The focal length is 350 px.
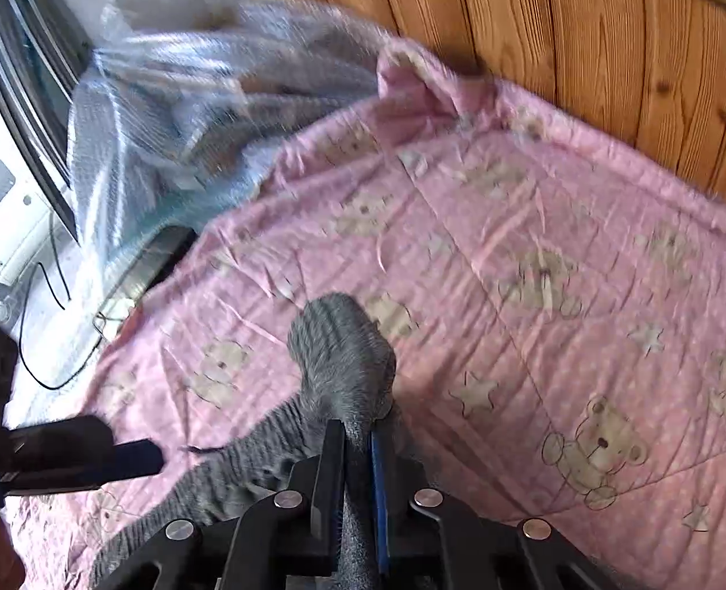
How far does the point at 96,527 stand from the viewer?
16.8 centimetres

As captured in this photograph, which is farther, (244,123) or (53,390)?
(244,123)

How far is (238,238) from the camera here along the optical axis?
0.280m

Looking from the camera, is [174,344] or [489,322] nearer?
[489,322]

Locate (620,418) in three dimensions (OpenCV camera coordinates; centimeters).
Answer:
(12.9, 5.6, 13.4)

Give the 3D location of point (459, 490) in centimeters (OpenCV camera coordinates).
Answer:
(4.5, 8.8, 13.9)

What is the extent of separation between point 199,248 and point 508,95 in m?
0.329

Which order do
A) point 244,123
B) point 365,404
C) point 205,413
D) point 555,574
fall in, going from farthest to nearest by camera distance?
point 244,123, point 205,413, point 365,404, point 555,574

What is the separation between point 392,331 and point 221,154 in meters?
0.330

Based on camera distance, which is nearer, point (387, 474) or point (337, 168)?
point (387, 474)

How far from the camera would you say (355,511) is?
3.24 inches

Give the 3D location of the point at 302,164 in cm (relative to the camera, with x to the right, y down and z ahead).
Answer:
(-5.4, -12.1, 30.7)

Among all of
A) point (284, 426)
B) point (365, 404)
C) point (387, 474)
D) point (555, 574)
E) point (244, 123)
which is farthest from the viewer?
point (244, 123)

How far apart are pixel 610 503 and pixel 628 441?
0.105 feet

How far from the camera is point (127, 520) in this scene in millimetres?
167

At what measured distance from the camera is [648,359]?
0.144 meters

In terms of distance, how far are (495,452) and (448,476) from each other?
2.5cm

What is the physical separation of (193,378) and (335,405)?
14.8 cm

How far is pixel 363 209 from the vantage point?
258 mm

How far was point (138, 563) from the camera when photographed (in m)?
0.043

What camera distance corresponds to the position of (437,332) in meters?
0.188

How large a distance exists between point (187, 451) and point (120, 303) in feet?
0.623

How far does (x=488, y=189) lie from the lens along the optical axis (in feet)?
0.778
